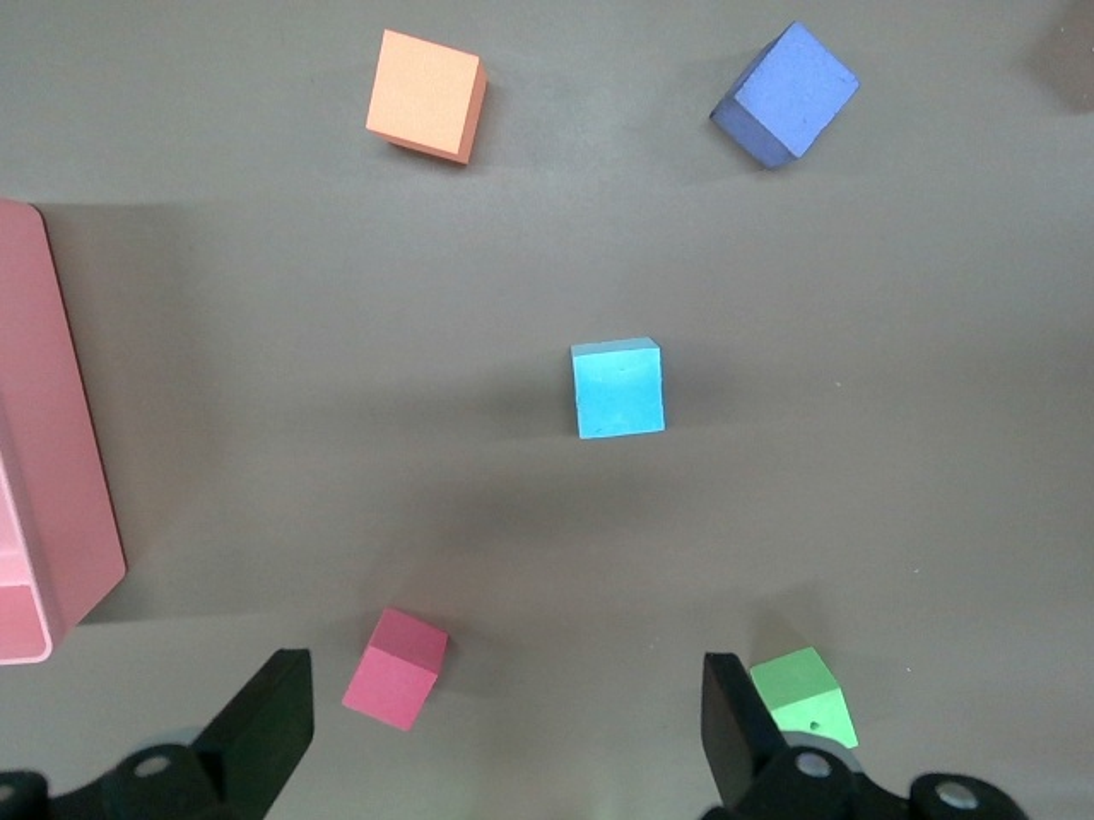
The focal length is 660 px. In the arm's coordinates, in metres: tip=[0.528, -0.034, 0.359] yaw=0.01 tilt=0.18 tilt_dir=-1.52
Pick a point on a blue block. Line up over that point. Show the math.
Blue block: at (795, 86)
Where the gripper would land: (534, 370)
Gap right in the picture ≈ 0.170 m
Gap up in the picture ≈ 0.192 m
Picture right, in the arm's axes = (cos(yaw), sin(yaw)) = (cos(0.01), sin(0.01)) = (1.000, 0.010)
Picture up, in the arm's axes = (-sin(yaw), cos(yaw)) = (-0.010, 1.000)
Move = gap right × picture right + gap up × picture up = 0.170 × (1.000, 0.010) + 0.192 × (-0.010, 1.000) = (0.168, 0.194) m
New position = tip + move = (0.528, -0.034) + (0.168, 0.194) = (0.696, 0.160) m
Length of the move = √(0.168² + 0.194²) = 0.257 m
Lined up before moving (within 0.02 m)? 0.257 ≥ 0.02, so no
